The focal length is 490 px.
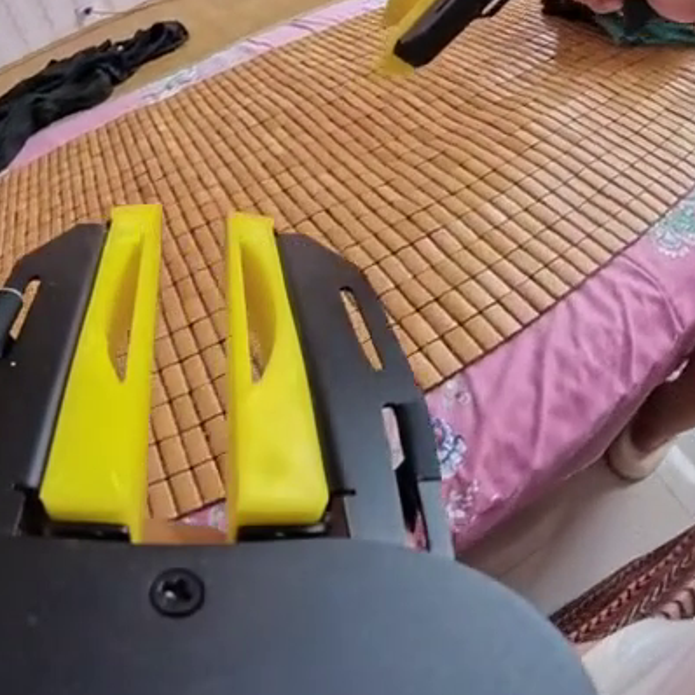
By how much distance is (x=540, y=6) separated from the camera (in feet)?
3.39

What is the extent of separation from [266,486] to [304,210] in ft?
2.33

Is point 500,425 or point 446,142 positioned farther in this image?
point 446,142

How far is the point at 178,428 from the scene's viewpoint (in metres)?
0.56

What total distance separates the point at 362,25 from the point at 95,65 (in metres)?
0.82

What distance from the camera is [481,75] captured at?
35.24 inches

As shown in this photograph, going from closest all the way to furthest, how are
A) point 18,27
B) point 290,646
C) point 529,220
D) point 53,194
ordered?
point 290,646, point 529,220, point 53,194, point 18,27

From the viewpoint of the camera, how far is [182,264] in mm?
703

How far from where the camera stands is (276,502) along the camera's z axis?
7.2cm

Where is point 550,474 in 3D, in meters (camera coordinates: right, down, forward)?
(0.241, 0.155, 0.575)

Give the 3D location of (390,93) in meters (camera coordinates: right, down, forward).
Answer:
(0.106, -0.488, 0.898)

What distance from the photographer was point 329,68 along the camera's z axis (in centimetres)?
99.5

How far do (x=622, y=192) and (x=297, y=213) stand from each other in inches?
19.51

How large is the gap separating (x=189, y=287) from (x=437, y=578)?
66.4 cm

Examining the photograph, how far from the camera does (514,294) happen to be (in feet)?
1.99

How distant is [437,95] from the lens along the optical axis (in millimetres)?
876

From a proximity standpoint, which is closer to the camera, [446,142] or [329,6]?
[446,142]

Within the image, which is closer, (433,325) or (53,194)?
(433,325)

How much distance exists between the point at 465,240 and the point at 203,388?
392 mm

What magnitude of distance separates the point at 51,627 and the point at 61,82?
158.2 cm

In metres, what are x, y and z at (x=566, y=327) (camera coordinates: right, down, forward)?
(0.259, -0.011, 0.573)

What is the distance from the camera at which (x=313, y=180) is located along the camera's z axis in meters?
0.79

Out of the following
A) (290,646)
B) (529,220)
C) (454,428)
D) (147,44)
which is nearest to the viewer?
(290,646)
